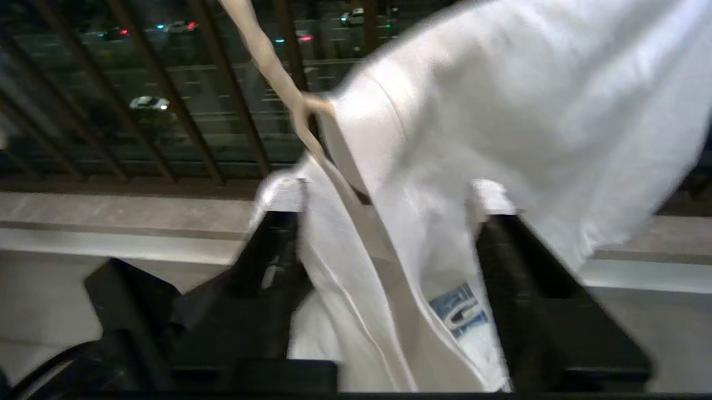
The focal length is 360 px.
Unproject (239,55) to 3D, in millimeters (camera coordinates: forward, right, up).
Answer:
(647, -217, 263)

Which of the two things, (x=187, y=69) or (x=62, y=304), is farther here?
(x=62, y=304)

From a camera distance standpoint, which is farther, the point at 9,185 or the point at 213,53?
the point at 9,185

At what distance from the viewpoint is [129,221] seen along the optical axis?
810 millimetres

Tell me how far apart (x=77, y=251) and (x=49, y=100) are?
461 millimetres

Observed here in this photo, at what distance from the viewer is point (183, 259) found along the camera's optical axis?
949 millimetres

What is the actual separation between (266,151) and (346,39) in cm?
33.5

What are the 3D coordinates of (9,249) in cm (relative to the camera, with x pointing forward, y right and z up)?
(104.4, -103.0, -14.3)

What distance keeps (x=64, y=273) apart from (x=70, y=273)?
2.1cm

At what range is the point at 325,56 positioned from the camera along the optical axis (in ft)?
2.045

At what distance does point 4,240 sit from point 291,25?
108.3 centimetres

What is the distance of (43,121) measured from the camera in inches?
30.74

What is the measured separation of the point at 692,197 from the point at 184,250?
1.140 meters

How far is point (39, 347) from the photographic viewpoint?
92.7 cm

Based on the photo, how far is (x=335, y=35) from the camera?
58.9 cm

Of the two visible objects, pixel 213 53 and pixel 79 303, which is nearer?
pixel 213 53

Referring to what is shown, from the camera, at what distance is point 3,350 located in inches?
36.81

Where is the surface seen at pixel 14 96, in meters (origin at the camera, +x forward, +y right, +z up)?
(0.737, -0.716, 0.217)

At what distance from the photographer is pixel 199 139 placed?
2.641 feet

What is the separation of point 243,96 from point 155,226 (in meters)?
0.353

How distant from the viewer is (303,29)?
23.21 inches
